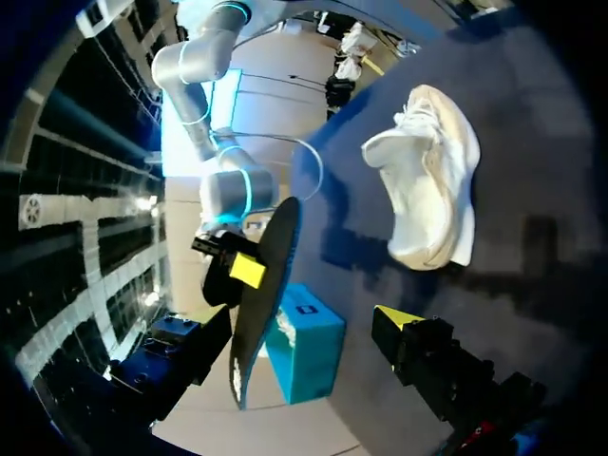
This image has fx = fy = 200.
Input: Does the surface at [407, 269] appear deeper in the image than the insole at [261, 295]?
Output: Yes
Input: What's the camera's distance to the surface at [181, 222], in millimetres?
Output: About 2006mm
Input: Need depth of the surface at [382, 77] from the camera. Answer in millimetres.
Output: About 366mm
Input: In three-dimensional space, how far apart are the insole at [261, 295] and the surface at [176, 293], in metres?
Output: About 2.755m
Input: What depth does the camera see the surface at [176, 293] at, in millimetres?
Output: About 2230mm
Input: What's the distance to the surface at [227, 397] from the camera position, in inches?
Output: About 55.6in
